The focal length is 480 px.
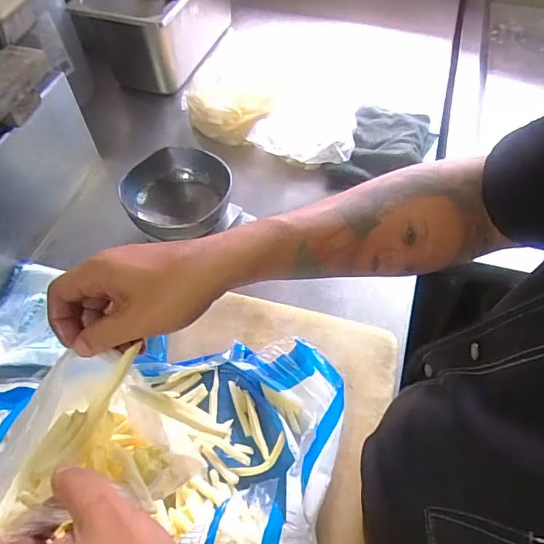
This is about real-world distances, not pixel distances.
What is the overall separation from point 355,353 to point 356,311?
0.222ft

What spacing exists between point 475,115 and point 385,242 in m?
0.816

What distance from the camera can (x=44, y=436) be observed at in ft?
1.066

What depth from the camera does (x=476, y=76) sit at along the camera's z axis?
96.4 centimetres

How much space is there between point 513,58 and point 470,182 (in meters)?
0.736

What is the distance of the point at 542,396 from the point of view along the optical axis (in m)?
0.246

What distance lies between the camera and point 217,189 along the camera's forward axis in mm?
689

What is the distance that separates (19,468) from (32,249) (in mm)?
409

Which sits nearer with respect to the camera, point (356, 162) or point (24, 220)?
point (24, 220)

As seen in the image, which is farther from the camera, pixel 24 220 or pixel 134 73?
pixel 134 73

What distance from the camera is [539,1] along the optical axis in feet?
3.317

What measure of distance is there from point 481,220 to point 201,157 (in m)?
0.427

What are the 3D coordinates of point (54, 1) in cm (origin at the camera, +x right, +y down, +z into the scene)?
(-33.5, -41.7, 74.7)

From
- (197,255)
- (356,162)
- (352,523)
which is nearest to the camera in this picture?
(197,255)

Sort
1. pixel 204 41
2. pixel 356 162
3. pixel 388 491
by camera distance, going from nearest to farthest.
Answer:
pixel 388 491, pixel 356 162, pixel 204 41

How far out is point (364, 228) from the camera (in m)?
0.359

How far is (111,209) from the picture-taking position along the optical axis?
2.485 feet

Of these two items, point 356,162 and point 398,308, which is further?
point 356,162

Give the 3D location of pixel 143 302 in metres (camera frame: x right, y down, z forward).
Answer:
(-0.085, 0.020, 0.321)

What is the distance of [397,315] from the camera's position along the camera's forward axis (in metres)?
0.598

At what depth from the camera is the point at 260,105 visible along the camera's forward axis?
2.410 ft

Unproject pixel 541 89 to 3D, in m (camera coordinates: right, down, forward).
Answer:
(0.504, -0.341, 0.905)

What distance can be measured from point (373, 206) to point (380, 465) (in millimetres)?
210
